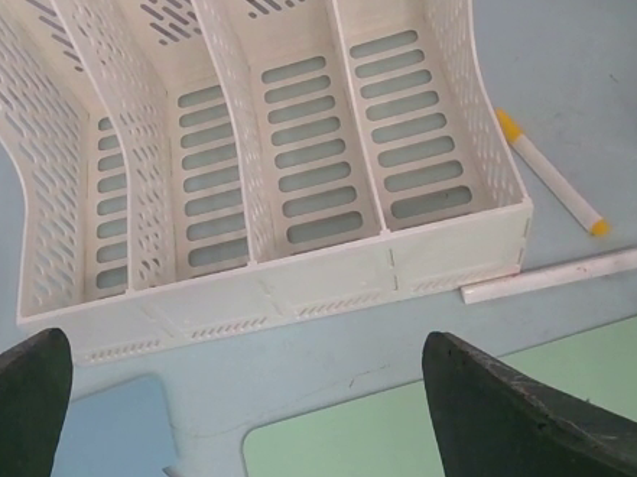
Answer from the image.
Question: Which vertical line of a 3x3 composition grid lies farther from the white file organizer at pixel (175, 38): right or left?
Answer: right

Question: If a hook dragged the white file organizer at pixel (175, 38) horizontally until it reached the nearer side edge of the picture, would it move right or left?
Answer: left

